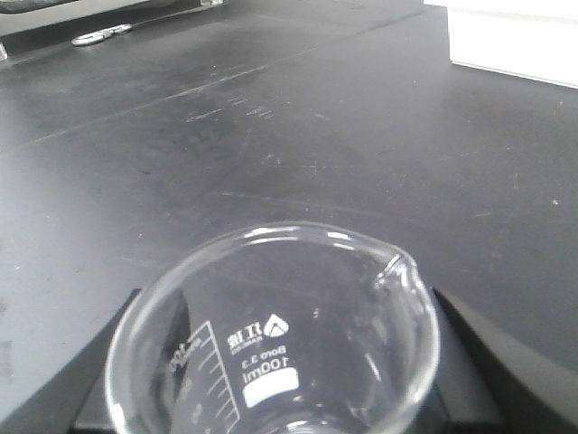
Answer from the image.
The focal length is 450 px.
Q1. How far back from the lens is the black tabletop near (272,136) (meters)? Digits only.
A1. 0.349

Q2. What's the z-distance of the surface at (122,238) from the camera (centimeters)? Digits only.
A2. 25.8

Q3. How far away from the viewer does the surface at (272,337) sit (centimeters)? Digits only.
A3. 12.4

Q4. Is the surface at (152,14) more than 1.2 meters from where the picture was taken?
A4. No

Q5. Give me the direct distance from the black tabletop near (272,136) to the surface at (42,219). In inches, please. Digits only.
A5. 6.6

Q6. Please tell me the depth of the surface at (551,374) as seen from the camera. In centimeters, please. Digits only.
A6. 7.3

